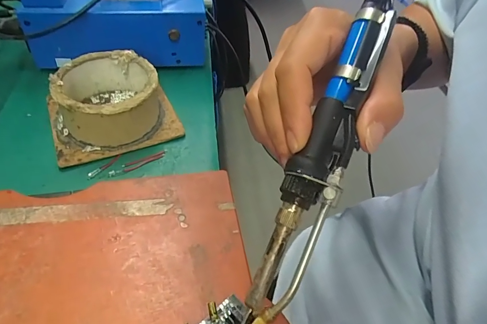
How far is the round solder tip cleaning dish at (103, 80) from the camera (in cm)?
31.3
